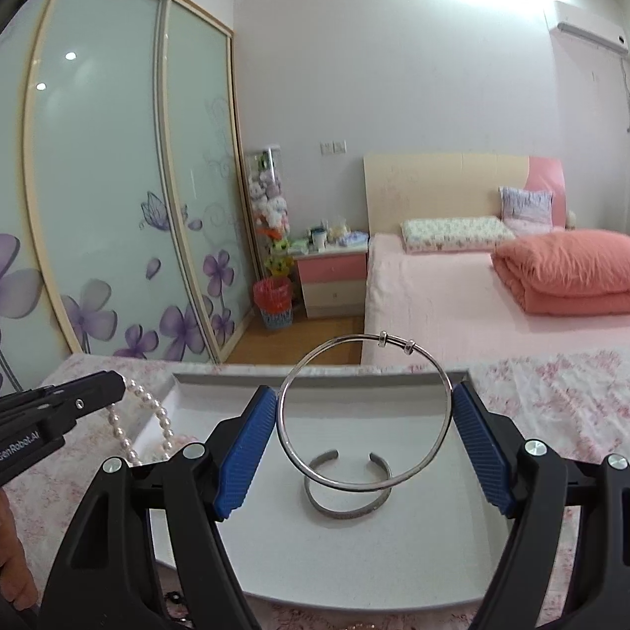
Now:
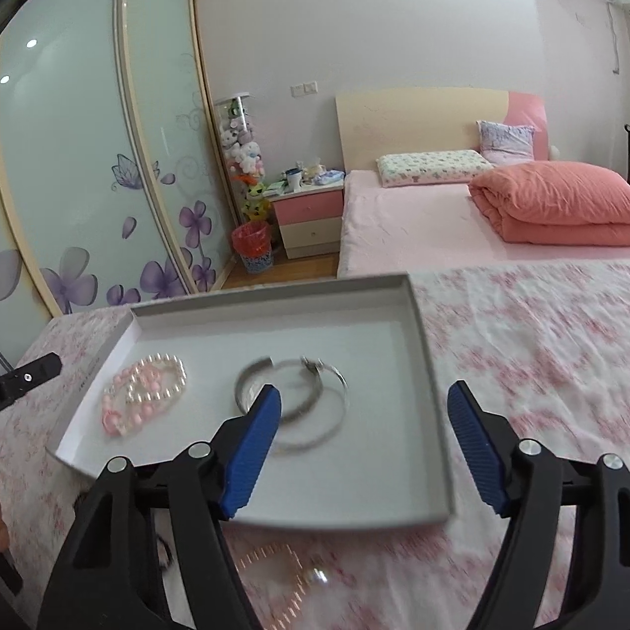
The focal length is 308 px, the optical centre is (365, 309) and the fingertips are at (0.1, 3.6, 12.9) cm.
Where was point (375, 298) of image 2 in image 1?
[434, 392]
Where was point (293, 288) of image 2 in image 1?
[353, 378]
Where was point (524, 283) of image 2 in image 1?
[564, 374]
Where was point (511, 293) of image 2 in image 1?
[553, 384]
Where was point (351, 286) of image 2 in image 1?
[412, 380]
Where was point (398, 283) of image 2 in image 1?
[458, 379]
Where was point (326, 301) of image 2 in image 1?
[385, 390]
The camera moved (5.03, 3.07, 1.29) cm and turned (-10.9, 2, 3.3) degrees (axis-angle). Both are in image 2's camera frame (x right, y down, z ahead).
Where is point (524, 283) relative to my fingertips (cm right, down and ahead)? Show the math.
Same point in image 1: (564, 374)
Lens distortion: too large to triangulate
Depth ≈ 29.7 cm
Right of the camera ≈ 17.1 cm
Down from the camera ≈ -2.7 cm
From the fingertips = (right, down, depth) - fingertips = (17.1, -2.7, 29.7) - (0.1, 3.6, 12.9) = (17.0, -6.3, 16.8) cm
Between the fingers? no
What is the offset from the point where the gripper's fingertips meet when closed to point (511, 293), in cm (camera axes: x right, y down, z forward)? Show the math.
Same point in image 1: (553, 384)
Lens distortion: too large to triangulate
Depth ≈ 28.8 cm
Right of the camera ≈ 14.9 cm
Down from the camera ≈ -1.6 cm
From the fingertips = (right, down, depth) - fingertips = (14.9, -1.6, 28.8) - (0.1, 3.6, 12.9) = (14.8, -5.2, 15.9) cm
Between the fingers? no
